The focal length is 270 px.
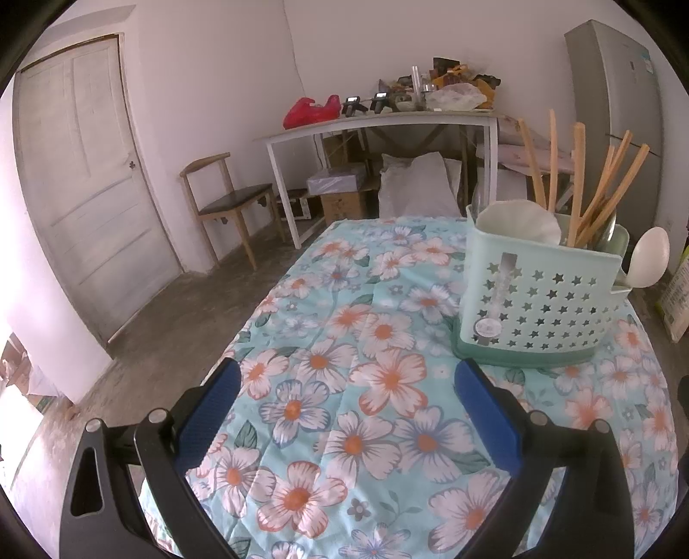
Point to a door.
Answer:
(82, 181)

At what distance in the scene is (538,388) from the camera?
0.189 meters

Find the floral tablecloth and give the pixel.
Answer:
(345,344)

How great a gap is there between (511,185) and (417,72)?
96.2cm

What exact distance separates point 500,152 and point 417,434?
193.0 centimetres

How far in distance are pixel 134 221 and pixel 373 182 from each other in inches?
60.17

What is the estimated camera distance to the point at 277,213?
1690 mm

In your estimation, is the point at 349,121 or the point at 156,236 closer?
the point at 349,121

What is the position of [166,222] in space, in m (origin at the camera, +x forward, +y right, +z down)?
(1.405, -1.166, -0.440)

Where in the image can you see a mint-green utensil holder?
(543, 297)

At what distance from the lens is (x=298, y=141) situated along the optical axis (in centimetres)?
203.9

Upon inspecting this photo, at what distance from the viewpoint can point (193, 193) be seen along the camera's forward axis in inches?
54.91

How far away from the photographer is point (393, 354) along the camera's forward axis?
0.817 feet

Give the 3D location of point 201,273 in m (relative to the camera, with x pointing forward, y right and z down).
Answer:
(1.597, -0.963, -0.105)

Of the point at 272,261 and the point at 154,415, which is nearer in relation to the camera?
the point at 154,415

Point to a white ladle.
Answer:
(648, 258)

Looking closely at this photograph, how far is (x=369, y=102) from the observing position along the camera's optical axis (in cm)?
131.1

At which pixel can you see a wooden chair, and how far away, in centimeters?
(228, 202), 134.4 centimeters

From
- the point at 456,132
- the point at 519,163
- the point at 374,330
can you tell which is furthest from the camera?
the point at 456,132

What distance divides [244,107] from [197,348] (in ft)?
5.712

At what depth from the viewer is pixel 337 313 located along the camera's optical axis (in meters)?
0.325

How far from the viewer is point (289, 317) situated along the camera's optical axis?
33.6 cm

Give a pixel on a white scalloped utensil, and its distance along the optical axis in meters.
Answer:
(521, 224), 0.148 meters
